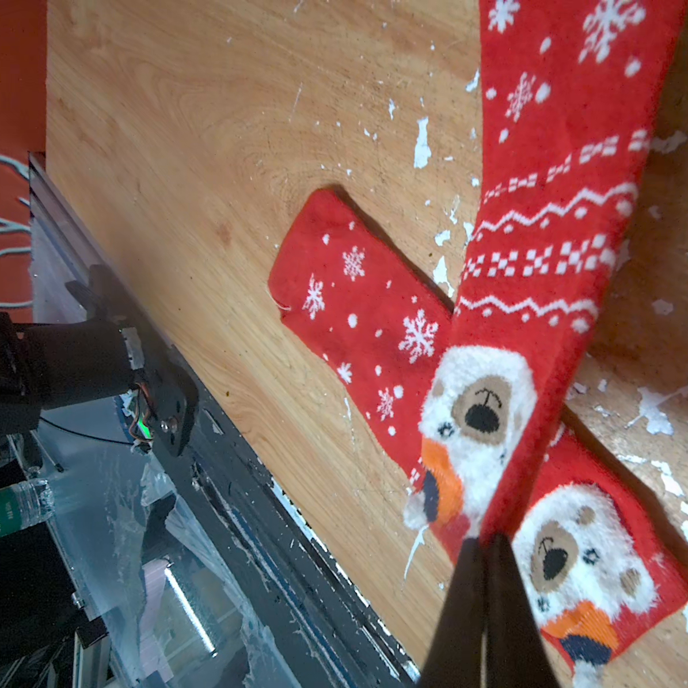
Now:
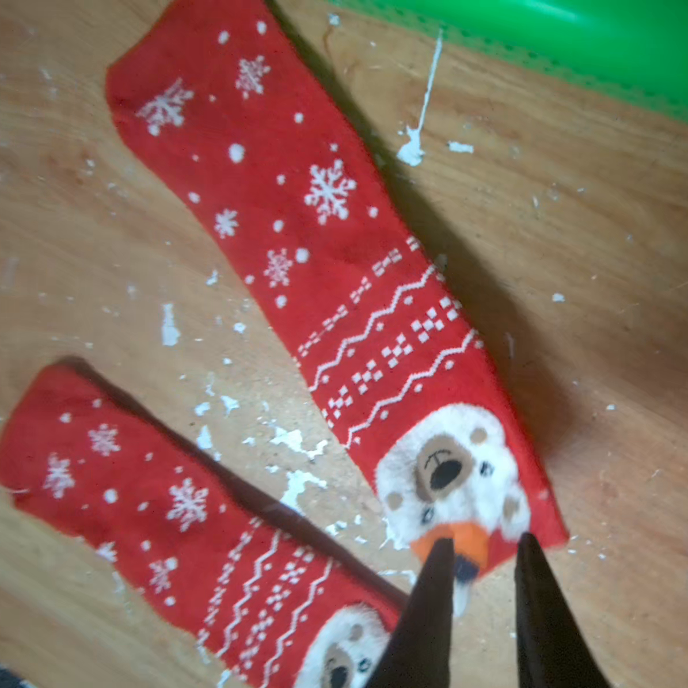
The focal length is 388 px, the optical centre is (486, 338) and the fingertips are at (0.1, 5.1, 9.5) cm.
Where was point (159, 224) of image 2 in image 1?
[426, 26]
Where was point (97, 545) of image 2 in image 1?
[337, 365]
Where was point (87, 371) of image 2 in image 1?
[345, 197]
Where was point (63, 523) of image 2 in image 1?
[313, 342]
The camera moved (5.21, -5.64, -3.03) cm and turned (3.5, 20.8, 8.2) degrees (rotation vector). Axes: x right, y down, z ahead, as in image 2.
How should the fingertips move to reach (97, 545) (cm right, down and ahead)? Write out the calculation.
Match in image 1: (337, 365)
Lens distortion: small, but non-square pixels can throw off triangulation
Depth ≈ 19.5 cm
Right of the camera ≈ -19.6 cm
Down from the camera ≈ 9.8 cm
From the fingertips = (right, down, depth) − fingertips = (-19.6, 9.8, 19.5) − (0.1, 5.1, 9.5) = (-19.7, 4.7, 10.0) cm
Between the fingers? no
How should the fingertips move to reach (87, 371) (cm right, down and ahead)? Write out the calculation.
Match in image 1: (345, 197)
Lens distortion: small, but non-square pixels can throw off triangulation
Depth ≈ 19.7 cm
Right of the camera = (x − centre x) × depth / focal length = (87 − 486) × 19.7 / 388 = -20.3 cm
Down from the camera = (y − centre y) × depth / focal length = (371 − 338) × 19.7 / 388 = 1.7 cm
From the fingertips = (right, down, depth) − fingertips = (-20.3, 1.7, 19.7) − (0.1, 5.1, 9.5) = (-20.4, -3.4, 10.2) cm
Between the fingers? no
